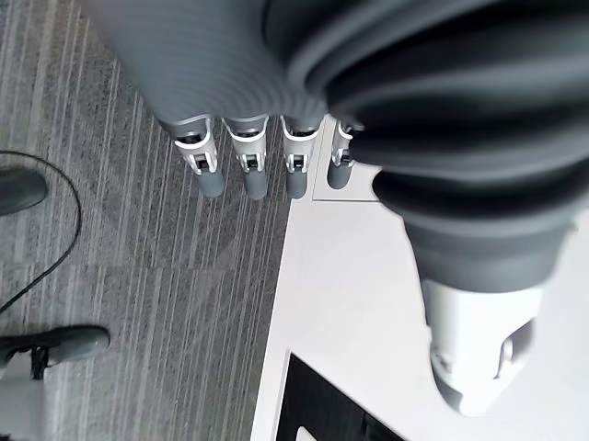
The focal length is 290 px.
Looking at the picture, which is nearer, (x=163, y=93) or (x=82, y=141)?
(x=163, y=93)

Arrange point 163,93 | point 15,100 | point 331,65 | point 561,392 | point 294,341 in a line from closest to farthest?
point 331,65 → point 163,93 → point 561,392 → point 15,100 → point 294,341

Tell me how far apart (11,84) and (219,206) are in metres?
0.410

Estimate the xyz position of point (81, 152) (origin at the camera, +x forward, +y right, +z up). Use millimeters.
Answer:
(543, -414, 163)

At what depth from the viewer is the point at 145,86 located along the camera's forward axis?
0.274 ft

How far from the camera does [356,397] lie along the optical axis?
0.596m

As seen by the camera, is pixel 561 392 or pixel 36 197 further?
pixel 36 197

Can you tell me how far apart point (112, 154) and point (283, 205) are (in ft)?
1.338

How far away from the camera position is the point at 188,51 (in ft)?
0.228

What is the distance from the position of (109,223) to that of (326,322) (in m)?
0.523

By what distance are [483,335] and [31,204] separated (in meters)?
0.689

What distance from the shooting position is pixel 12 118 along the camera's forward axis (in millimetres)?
483

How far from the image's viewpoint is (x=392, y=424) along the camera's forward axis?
52.4 cm

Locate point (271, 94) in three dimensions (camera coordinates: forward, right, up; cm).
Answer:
(8.4, -0.9, 4.2)

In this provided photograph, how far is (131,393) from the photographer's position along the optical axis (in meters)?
0.679

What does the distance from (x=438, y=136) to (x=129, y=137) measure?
2.179ft

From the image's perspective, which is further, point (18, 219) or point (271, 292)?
point (271, 292)

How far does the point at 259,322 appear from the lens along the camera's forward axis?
83.8 cm

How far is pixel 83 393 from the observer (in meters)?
0.624

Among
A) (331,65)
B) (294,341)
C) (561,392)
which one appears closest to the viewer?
(331,65)

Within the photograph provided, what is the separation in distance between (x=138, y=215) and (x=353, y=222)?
47.4 centimetres

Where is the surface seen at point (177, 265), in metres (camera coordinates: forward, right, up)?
(0.677, -0.290, -0.065)

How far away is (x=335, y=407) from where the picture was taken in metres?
0.635
